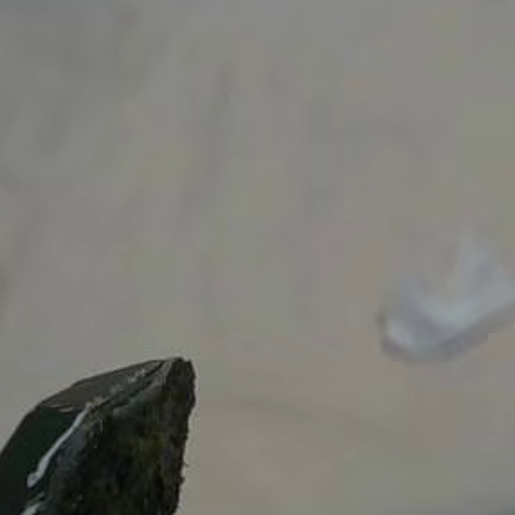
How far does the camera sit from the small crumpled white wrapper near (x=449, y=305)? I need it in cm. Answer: The depth is 43.0 cm.
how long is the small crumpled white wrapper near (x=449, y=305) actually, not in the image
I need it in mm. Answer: 84 mm or so.
